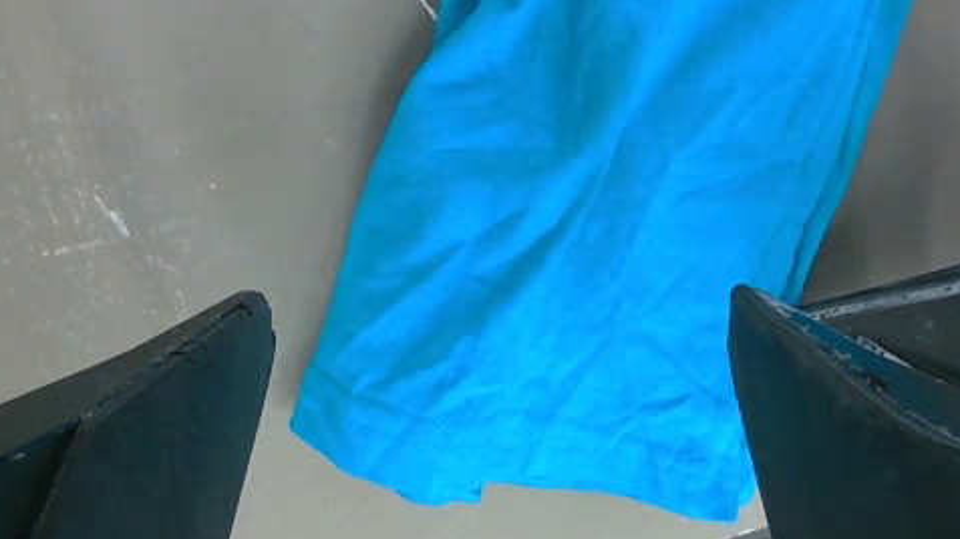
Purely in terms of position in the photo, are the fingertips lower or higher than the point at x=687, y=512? higher
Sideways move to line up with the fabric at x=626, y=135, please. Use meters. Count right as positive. 0.038
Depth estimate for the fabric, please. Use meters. 0.228
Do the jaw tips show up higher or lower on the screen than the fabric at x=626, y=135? lower
